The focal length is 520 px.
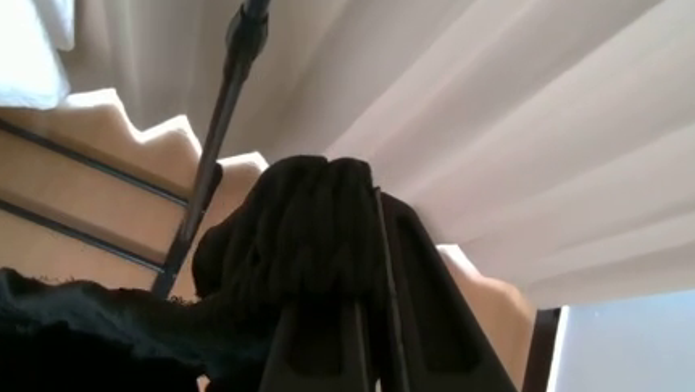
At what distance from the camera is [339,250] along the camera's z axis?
0.313ft

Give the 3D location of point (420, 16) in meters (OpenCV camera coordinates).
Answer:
(0.090, -0.224, 0.685)

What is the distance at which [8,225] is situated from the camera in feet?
3.54

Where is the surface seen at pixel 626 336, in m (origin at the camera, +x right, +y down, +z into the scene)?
(0.630, 0.319, 1.198)

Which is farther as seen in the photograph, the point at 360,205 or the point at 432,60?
the point at 432,60

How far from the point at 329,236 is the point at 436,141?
0.87 metres

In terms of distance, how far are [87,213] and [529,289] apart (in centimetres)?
114.1

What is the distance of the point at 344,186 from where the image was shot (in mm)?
108

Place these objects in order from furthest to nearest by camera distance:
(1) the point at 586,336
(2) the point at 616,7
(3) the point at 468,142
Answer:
(1) the point at 586,336 > (3) the point at 468,142 > (2) the point at 616,7

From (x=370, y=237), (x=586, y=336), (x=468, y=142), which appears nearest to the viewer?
(x=370, y=237)

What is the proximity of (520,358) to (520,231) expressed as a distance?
18.68 inches

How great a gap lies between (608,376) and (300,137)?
0.87 meters

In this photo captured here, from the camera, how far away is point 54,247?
110.0 cm

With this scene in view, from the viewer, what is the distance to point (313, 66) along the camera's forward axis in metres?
0.94

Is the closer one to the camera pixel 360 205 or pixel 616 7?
pixel 360 205

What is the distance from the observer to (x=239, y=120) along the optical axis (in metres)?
1.11

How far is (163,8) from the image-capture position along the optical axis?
2.787ft

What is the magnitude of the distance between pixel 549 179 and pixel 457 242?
435 millimetres

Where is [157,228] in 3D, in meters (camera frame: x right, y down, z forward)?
(-0.439, 0.074, 1.193)

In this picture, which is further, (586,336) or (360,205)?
(586,336)

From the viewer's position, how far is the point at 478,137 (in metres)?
0.86

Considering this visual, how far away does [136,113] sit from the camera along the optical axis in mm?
1145

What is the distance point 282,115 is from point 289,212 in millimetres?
1034
